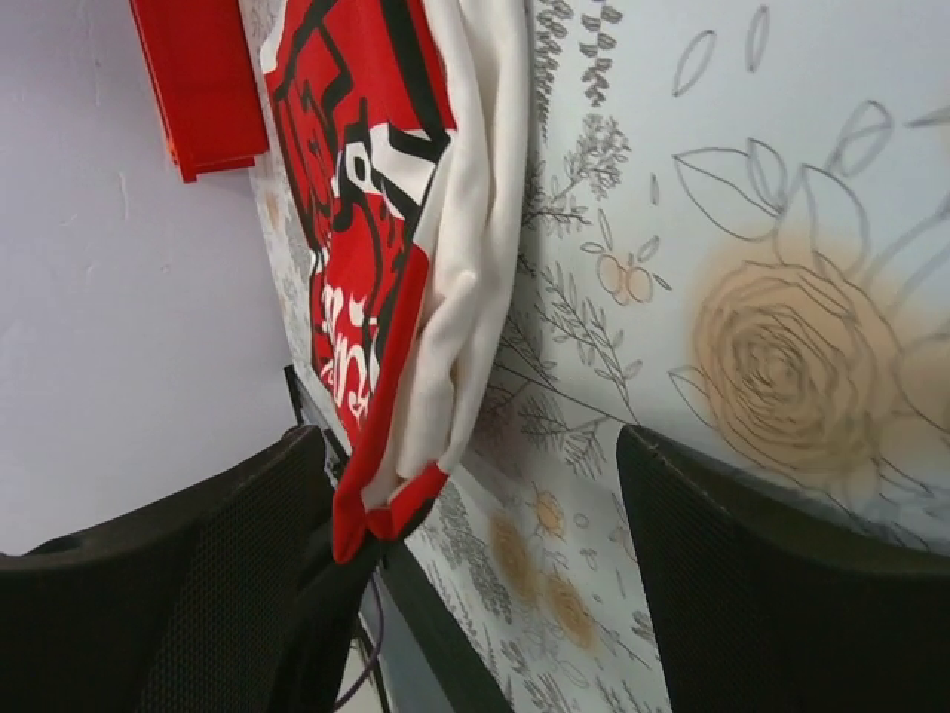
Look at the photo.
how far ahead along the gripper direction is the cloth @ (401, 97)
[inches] 3.0 in
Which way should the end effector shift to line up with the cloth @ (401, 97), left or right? left
